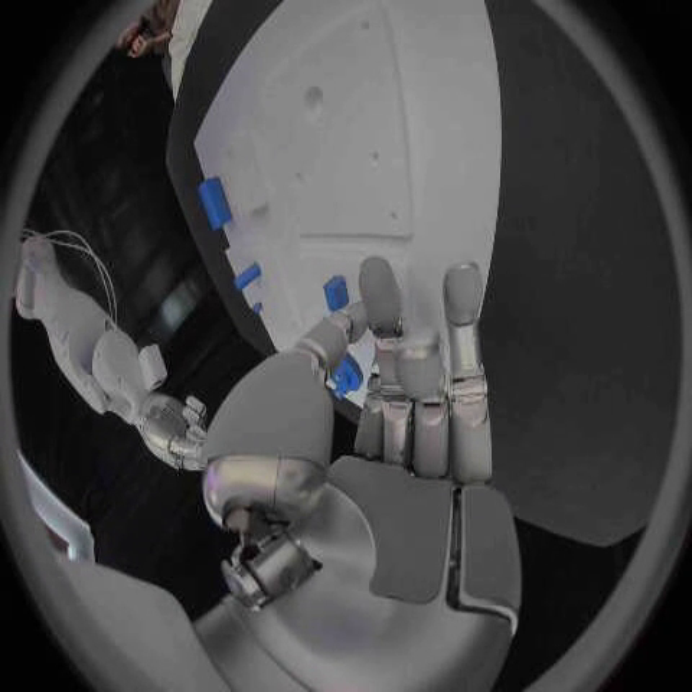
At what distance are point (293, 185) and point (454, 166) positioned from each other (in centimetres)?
12.0

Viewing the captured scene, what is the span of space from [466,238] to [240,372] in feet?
3.386

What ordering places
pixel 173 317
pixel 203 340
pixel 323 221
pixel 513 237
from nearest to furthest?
pixel 513 237
pixel 323 221
pixel 173 317
pixel 203 340

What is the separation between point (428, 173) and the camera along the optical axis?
0.272 feet

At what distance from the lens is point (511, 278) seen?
0.090 m

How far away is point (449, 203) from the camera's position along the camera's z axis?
0.282 ft

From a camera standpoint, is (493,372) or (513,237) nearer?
(513,237)

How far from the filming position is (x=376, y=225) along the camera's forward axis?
4.50 inches

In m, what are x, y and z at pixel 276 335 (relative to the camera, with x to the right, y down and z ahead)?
(-0.142, -0.017, 0.360)

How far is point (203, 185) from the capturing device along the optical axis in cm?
17.9

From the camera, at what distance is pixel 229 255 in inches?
11.21

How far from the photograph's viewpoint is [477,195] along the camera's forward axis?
0.074 metres

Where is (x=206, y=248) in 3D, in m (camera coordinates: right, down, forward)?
(-0.383, -0.210, 0.418)

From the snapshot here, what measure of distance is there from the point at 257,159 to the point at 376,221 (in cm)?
13.5

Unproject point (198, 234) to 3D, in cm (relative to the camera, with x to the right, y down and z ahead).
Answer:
(-41.1, -24.3, 40.4)

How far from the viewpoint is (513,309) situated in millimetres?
97

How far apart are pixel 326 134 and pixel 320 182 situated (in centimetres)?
2.8

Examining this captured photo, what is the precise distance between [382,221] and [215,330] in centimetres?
132.6

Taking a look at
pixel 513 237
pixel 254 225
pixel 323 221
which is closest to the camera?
pixel 513 237

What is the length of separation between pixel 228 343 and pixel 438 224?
1240 mm

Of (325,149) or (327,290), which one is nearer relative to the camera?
(325,149)

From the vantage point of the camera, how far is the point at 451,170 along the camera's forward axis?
0.246ft

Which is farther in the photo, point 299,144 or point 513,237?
point 299,144
